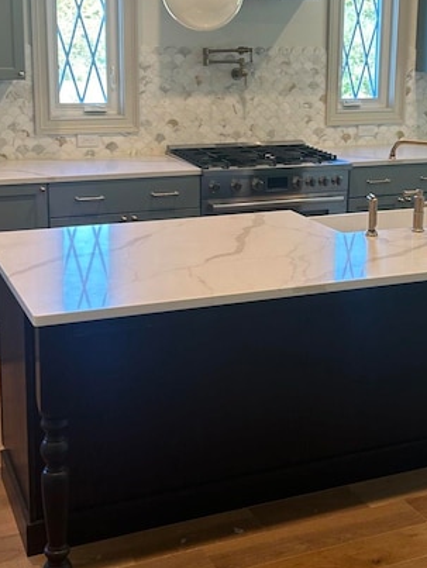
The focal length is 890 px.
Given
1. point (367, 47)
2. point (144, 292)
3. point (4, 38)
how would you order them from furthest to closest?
point (367, 47)
point (4, 38)
point (144, 292)

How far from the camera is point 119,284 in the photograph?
97.4 inches

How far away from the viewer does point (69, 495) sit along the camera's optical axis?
8.77 feet

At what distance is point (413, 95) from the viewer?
552cm

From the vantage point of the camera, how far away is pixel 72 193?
14.1 feet

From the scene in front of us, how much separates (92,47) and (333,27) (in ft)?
4.76

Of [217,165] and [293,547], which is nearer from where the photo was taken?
[293,547]

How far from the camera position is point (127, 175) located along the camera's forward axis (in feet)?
14.2

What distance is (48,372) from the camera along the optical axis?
7.87 feet

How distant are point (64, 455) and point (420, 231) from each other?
58.0 inches

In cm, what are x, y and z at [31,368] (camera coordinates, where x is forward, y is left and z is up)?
(262, 52, -24)

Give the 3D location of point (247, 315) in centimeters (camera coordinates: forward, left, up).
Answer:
(273, -11, -9)

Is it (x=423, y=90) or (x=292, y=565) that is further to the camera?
(x=423, y=90)

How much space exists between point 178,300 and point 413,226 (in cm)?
120

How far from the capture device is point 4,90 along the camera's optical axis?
4.62 meters

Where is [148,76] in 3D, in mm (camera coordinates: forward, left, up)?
(4871, 360, 1151)

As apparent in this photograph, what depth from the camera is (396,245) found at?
2.93m

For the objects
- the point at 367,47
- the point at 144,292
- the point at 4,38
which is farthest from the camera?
the point at 367,47

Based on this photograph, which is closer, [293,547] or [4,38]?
[293,547]

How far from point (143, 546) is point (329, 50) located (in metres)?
3.38

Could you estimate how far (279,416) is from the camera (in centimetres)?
293

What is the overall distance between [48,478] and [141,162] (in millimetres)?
2524

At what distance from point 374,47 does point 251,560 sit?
144 inches
